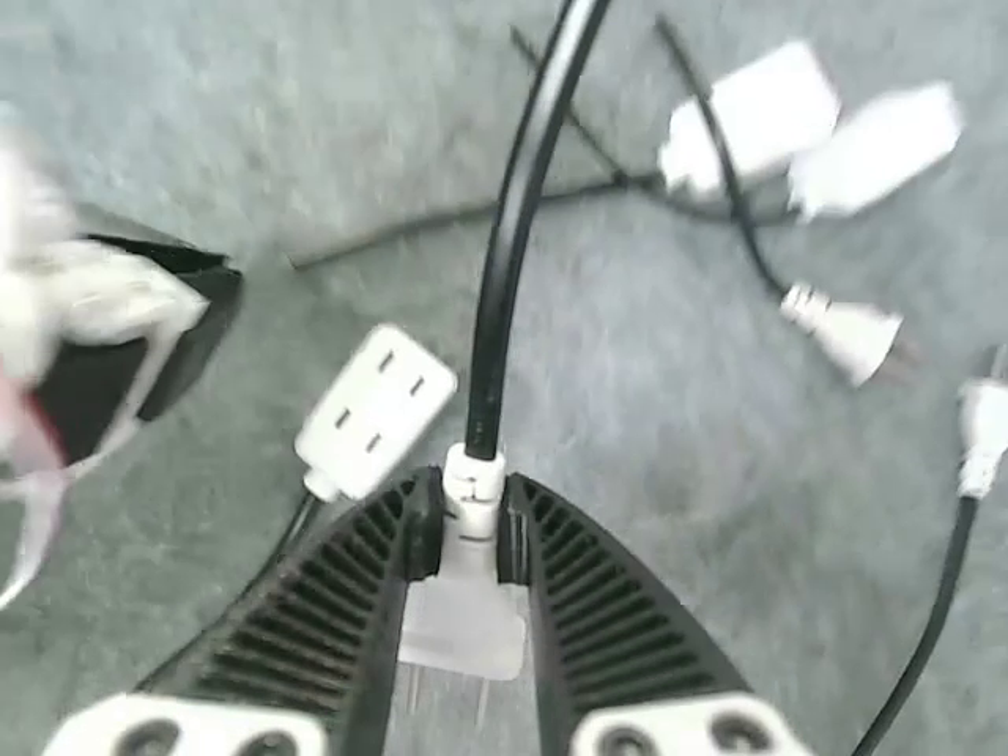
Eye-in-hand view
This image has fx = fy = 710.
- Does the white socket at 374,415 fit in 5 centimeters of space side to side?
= yep
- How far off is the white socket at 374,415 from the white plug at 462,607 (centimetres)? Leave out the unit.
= 9.6
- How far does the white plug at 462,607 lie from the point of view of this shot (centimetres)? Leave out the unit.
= 13.4
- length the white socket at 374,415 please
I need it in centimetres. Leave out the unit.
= 5.9
